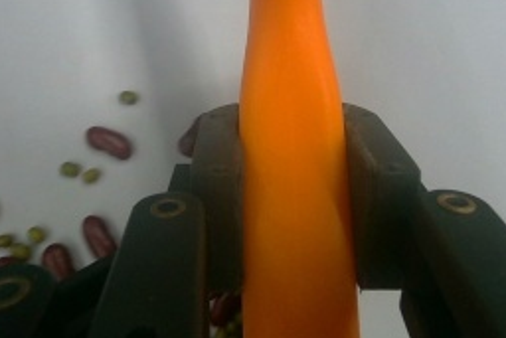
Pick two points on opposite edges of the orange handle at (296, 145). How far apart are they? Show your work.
Physical size ≈ 1.9 cm
Edge pixels: (241, 147), (344, 145)
Size in pixels = sqrt((344 - 241)^2 + (147 - 145)^2) = 103 px
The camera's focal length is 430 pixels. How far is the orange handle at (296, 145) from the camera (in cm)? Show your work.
Depth = focal length * physical size / size in pixels = 430 * 1.9 / 103 = 7.9 cm
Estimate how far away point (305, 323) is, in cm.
7.4
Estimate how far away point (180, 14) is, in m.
0.147
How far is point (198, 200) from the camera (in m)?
0.074
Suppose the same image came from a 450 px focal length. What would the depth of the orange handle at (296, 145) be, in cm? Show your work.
Depth = focal length * physical size / size in pixels = 450 * 1.9 / 103 = 8.3 cm
